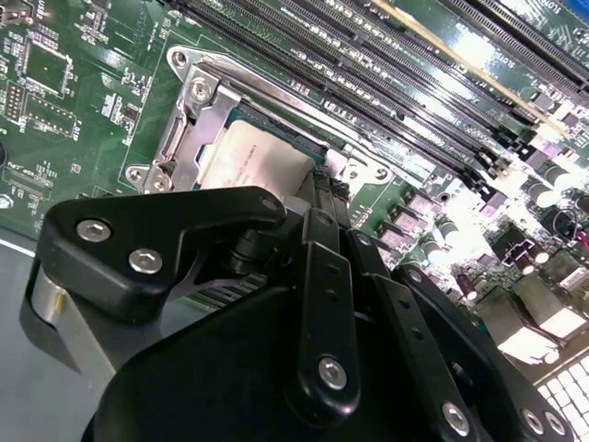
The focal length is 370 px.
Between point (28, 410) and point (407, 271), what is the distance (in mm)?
279

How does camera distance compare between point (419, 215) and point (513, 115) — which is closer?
point (513, 115)

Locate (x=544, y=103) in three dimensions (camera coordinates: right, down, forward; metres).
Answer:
(0.098, -0.045, 0.140)

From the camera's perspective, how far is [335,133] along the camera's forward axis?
0.489 feet

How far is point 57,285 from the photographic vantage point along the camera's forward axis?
0.071 metres

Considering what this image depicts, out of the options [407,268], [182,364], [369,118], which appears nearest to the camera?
[182,364]

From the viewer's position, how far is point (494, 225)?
171mm

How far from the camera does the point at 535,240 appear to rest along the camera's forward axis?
16.7cm

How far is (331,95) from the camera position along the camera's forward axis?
0.141 m

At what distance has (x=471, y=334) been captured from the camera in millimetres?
99

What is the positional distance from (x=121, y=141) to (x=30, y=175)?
0.163 feet

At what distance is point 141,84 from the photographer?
5.67 inches

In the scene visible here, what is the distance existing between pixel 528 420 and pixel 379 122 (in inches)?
4.26

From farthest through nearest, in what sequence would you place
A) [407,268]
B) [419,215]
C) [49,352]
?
[419,215]
[407,268]
[49,352]

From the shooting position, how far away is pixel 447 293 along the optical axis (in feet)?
0.630

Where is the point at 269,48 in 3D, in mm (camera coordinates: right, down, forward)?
(-9, -63, 133)

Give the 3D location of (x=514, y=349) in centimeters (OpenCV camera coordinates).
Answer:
(10.5, 6.2, 17.1)

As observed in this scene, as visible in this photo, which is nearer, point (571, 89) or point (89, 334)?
point (89, 334)

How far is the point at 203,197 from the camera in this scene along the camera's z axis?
100 mm

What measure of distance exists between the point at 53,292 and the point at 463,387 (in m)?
0.097

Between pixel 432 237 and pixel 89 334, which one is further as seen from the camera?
pixel 432 237

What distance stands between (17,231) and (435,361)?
0.661ft

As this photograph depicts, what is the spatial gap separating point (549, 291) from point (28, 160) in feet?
0.809
